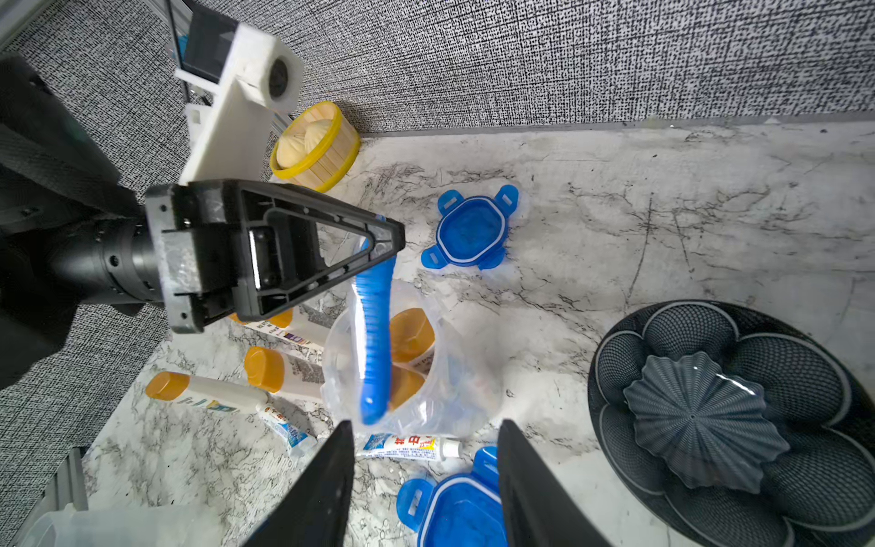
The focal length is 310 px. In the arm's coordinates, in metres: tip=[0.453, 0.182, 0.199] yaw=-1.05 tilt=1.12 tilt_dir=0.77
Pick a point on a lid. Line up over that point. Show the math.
Lid: pixel (168, 384)
Spot straight below the gripper: (537, 470)
Offset right in the image ~ -0.326 m
Offset up in the image ~ 0.066 m
Image right, in the arm's axes = (cos(yaw), sin(yaw)) = (cos(-1.05), sin(-1.05)) = (0.498, -0.867)
Image up, in the arm's axes = (-sin(yaw), cos(yaw)) = (0.867, 0.498)
Move = offset right * image right + offset up * image up = -0.326 * (0.498, -0.867) + 0.066 * (0.867, 0.498) = (-0.105, 0.316) m
Target = tip + move = (0.453, 0.182) + (-0.105, 0.316) = (0.348, 0.498) m
Length of the move = sqrt((-0.105)**2 + 0.316**2) = 0.333 m
Lined up before moving (within 0.02 m)? 0.333 >= 0.02, so no
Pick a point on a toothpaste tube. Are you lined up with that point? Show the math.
Toothpaste tube: pixel (417, 447)
Spot straight below the gripper: (537, 470)
Offset right in the image ~ -0.098 m
Offset up in the image ~ 0.017 m
Image right, in the arm's axes = (cos(yaw), sin(yaw)) = (cos(-1.05), sin(-1.05)) = (0.498, -0.867)
Image up, in the arm's axes = (-sin(yaw), cos(yaw)) = (0.867, 0.498)
Move = offset right * image right + offset up * image up = -0.098 * (0.498, -0.867) + 0.017 * (0.867, 0.498) = (-0.034, 0.093) m
Target = tip + move = (0.453, 0.182) + (-0.034, 0.093) = (0.419, 0.275) m
Length of the move = sqrt((-0.034)**2 + 0.093**2) = 0.099 m
Lined up (within 0.02 m)? 0.099 >= 0.02, so no
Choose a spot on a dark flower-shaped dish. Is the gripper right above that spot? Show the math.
Dark flower-shaped dish: pixel (733, 418)
Spot straight below the gripper: (537, 470)
Offset right in the image ~ 0.123 m
Offset up in the image ~ 0.023 m
Image right, in the arm's axes = (cos(yaw), sin(yaw)) = (cos(-1.05), sin(-1.05)) = (0.498, -0.867)
Image up, in the arm's axes = (-sin(yaw), cos(yaw)) = (0.867, 0.498)
Move = offset right * image right + offset up * image up = 0.123 * (0.498, -0.867) + 0.023 * (0.867, 0.498) = (0.081, -0.095) m
Target = tip + move = (0.453, 0.182) + (0.081, -0.095) = (0.534, 0.087) m
Length of the move = sqrt(0.081**2 + (-0.095)**2) = 0.125 m
Lined up (within 0.02 m)? 0.125 >= 0.02, so no
